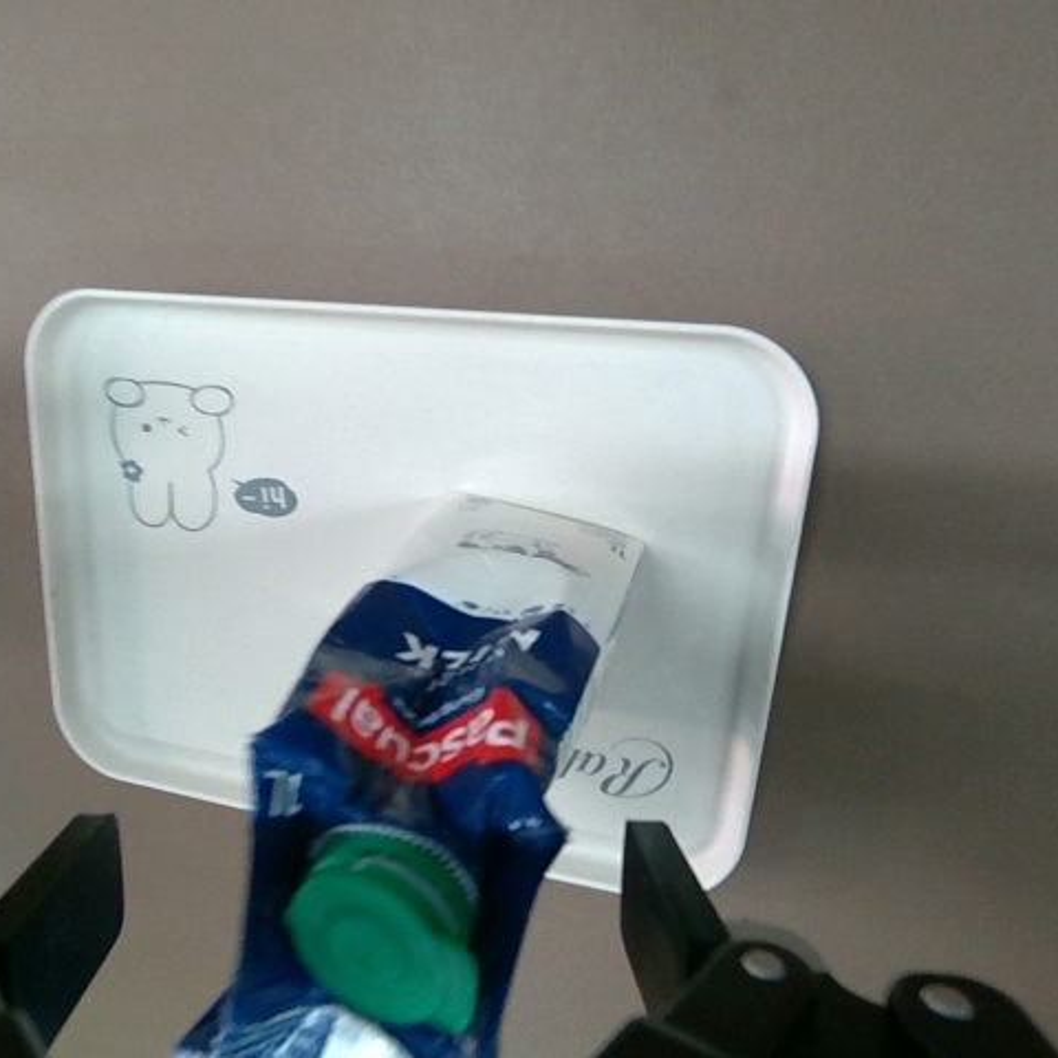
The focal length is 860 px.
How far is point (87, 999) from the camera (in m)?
0.464
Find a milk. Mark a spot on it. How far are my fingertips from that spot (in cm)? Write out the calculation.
Where the fingertips would meet: at (380, 843), depth ≈ 16.4 cm
Milk: at (444, 730), depth ≈ 16.2 cm
Forward = object depth - fingertip depth = 16.2 - 16.4 = -0.2 cm
Right of the fingertips ≈ 1.2 cm
Down from the fingertips ≈ -2.2 cm
Total distance = √(forward² + right² + down²) = √((-0.2)² + 1.2² + (-2.2)²) = 2.5 cm
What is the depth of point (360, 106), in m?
0.306
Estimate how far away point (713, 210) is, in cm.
28.2
